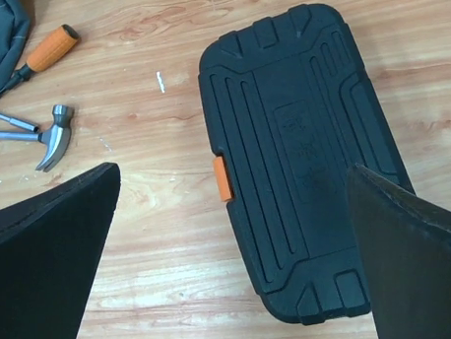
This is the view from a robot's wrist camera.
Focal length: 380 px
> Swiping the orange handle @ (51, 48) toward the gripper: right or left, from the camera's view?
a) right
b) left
a
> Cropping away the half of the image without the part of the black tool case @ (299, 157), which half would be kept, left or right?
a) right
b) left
a
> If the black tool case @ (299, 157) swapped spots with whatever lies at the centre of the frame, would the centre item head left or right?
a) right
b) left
a
